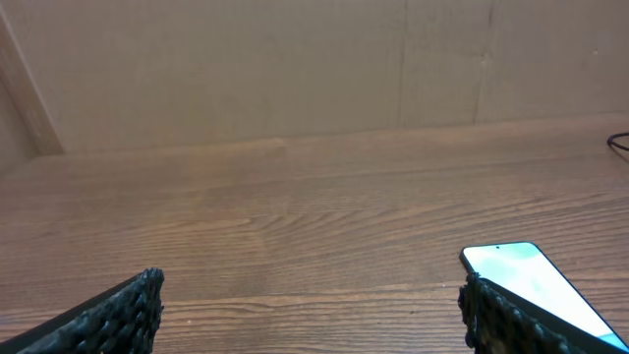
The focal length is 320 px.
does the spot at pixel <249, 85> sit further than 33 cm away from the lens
Yes.

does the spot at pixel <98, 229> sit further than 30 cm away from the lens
Yes.

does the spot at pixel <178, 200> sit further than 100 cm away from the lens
No.

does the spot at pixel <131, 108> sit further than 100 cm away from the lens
No.

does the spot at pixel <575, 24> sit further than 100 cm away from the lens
No.

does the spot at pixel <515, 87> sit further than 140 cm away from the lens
No.

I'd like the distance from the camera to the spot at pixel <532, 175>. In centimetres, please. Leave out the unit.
44.0

